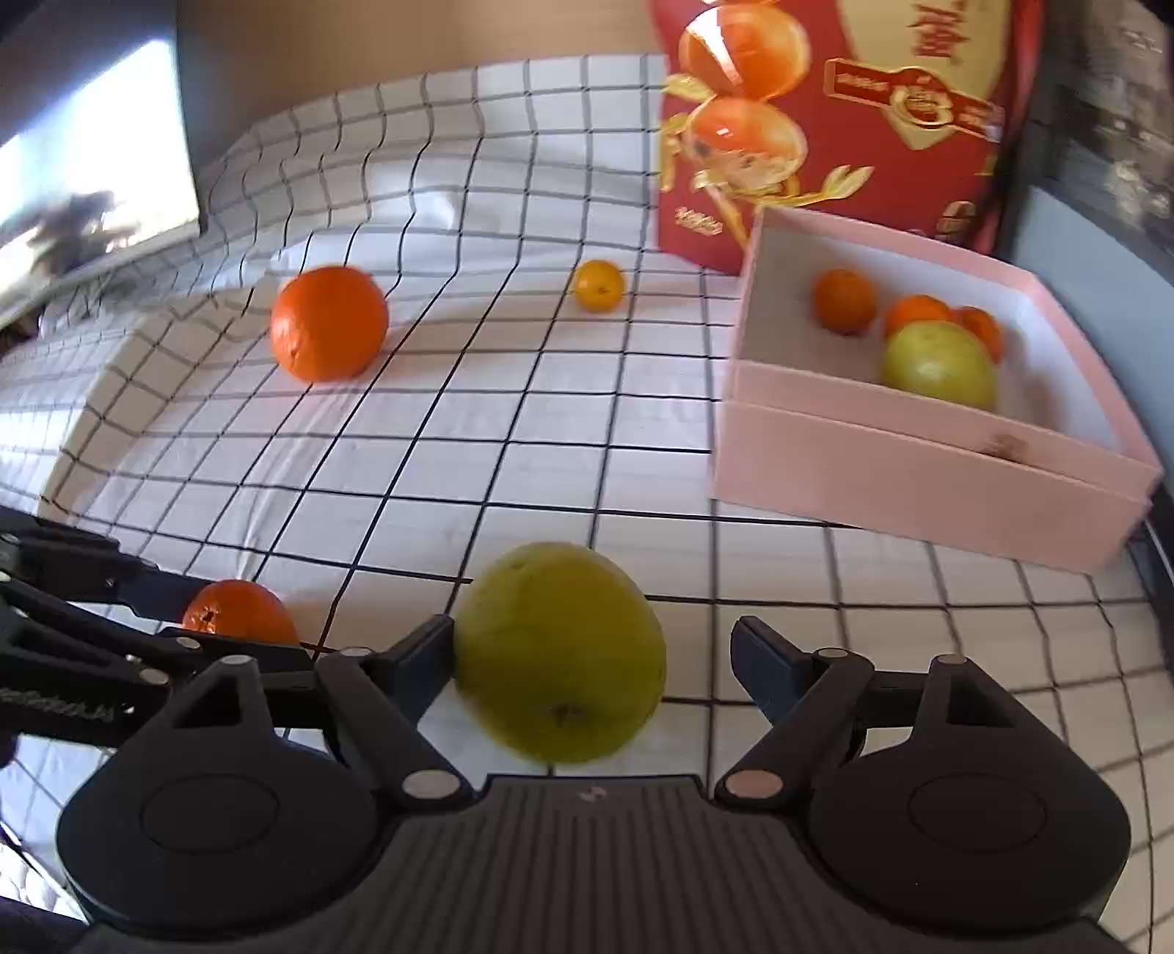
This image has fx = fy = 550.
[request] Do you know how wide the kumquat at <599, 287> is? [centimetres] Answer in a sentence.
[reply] It's about 3 cm across.
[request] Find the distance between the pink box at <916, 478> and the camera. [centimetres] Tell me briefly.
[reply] About 18 cm from the camera.
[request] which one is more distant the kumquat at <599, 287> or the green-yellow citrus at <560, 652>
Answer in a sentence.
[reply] I'd go with the kumquat.
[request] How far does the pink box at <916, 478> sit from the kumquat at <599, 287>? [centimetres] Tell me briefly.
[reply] Estimated: 22 cm.
